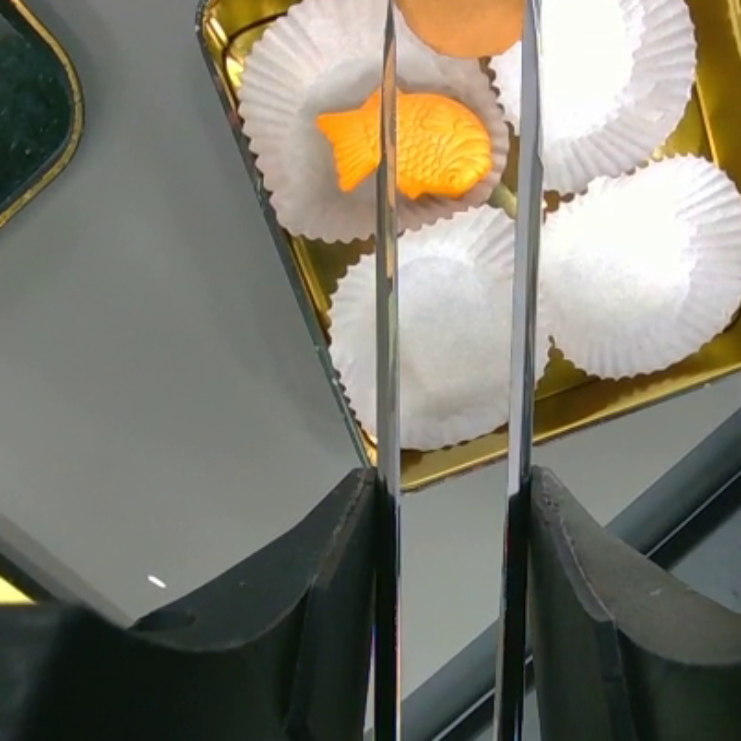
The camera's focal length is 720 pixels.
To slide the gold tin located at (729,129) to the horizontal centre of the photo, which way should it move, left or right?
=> Left
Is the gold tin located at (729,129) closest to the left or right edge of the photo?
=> Right
